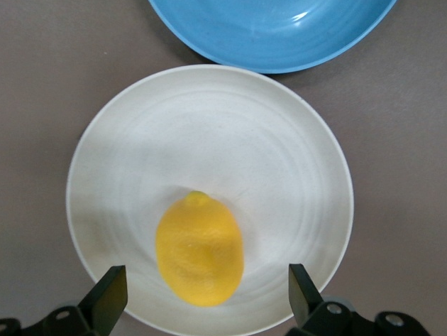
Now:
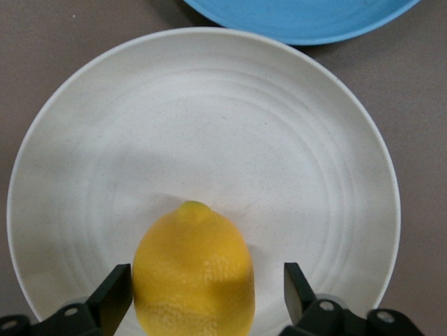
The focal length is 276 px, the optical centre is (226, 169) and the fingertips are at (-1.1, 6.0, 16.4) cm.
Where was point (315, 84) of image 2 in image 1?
[287, 102]
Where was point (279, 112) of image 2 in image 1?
[262, 121]
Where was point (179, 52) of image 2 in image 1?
[184, 82]
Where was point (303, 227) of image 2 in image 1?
[283, 209]
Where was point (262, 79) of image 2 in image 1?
[248, 97]
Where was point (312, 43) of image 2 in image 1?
[284, 71]
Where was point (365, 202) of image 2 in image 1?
[330, 190]
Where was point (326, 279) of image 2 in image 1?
[302, 249]
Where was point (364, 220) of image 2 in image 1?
[330, 204]
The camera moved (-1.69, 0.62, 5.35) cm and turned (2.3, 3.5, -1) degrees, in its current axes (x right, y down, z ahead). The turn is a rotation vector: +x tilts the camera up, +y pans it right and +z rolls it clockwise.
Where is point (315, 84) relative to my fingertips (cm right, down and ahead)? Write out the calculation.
In image 1: (287, 102)
Lens distortion: small
With the camera's turn undone = (287, 102) rotated by (-2.3, -3.5, 1) degrees = (270, 115)
Disparity in x = 270 - 315 = -45 px
Pixels from centre = 270 - 226 = 44 px
Depth = (focal length · move right - pixels from centre · move ahead) / disparity = (276 · (-1.69) - 44 · 5.35) / (-45) = (-466.44 - 235.4) / (-45) = -701.84 / (-45) = 15.6 cm
Right of the camera = (x - centre x) · depth / focal length = (315 - 226) · 15.6 / 276 = 5.0 cm
Down from the camera = (y - centre y) · depth / focal length = (84 - 169) · 15.6 / 276 = -4.8 cm
From the fingertips = (right, down, depth) - fingertips = (5.0, -4.8, 15.6) - (-1.1, 6.0, 16.4) = (6.1, -10.8, -0.8) cm
Would closing now pinch that exact spot? no
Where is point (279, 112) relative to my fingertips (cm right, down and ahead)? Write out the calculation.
In image 1: (262, 121)
Lens distortion: small
With the camera's turn undone = (262, 121) rotated by (-2.3, -3.5, 1) degrees = (246, 133)
Disparity in x = 246 - 279 = -33 px
Pixels from centre = 246 - 226 = 20 px
Depth = (focal length · move right - pixels from centre · move ahead) / disparity = (276 · (-1.69) - 20 · 5.35) / (-33) = (-466.44 - 107) / (-33) = -573.44 / (-33) = 17.4 cm
Right of the camera = (x - centre x) · depth / focal length = (279 - 226) · 17.4 / 276 = 3.3 cm
Down from the camera = (y - centre y) · depth / focal length = (112 - 169) · 17.4 / 276 = -3.6 cm
From the fingertips = (right, down, depth) - fingertips = (3.3, -3.6, 17.4) - (-1.1, 6.0, 16.4) = (4.4, -9.6, 1.0) cm
Would closing now pinch that exact spot? no
